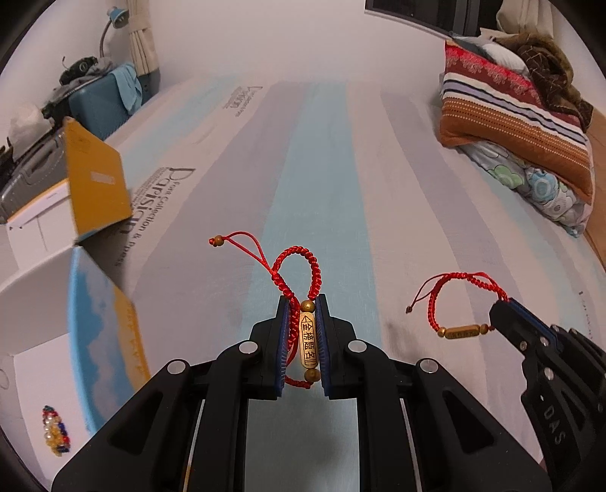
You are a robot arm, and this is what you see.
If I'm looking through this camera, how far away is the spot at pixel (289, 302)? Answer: Approx. 11.5 centimeters
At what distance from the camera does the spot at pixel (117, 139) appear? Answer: Approx. 51.6 centimeters
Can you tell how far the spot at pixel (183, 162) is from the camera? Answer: Approx. 44.2 centimeters
